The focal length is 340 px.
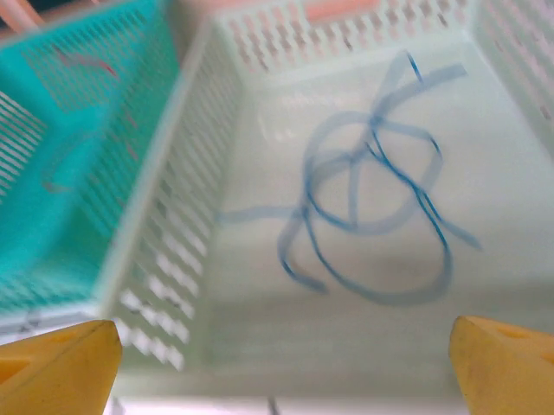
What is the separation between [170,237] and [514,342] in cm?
17.7

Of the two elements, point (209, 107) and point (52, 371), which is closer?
point (52, 371)

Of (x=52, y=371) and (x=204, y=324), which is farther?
(x=204, y=324)

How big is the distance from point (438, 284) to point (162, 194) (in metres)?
0.17

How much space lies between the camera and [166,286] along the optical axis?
0.636 feet

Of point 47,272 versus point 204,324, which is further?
point 204,324

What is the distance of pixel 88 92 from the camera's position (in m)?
0.41

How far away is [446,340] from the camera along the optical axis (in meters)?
0.18

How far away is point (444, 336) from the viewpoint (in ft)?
0.59

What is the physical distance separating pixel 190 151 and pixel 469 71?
249mm

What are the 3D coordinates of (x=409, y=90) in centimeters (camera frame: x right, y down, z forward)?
(11.8, -10.8, 30.4)

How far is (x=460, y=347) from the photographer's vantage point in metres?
0.09

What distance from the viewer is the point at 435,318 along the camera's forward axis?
0.608 feet

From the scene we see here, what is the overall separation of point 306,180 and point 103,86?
29.8 cm

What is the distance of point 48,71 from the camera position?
1.300 feet

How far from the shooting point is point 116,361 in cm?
9.4

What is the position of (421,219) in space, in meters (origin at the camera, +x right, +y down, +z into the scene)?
(0.095, 0.005, 0.224)
